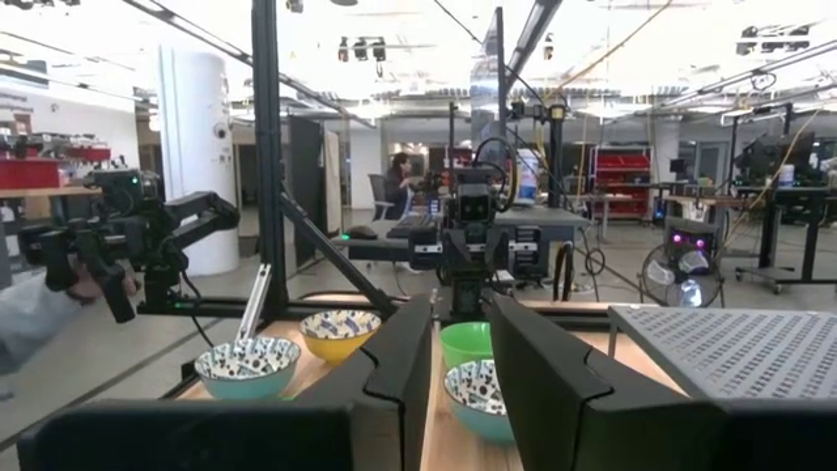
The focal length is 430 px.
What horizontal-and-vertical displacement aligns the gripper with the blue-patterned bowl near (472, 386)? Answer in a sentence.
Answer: Move the gripper 4.8 cm right and 27.3 cm down.
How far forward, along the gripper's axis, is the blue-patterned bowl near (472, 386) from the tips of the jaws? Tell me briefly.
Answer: About 29.9 cm along the axis.
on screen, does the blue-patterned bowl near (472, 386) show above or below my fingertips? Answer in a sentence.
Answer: In the photo, the blue-patterned bowl near (472, 386) is below the fingertips.
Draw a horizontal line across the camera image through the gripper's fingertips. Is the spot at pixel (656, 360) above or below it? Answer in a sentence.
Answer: In the camera image, the spot at pixel (656, 360) is below the gripper's fingertips.
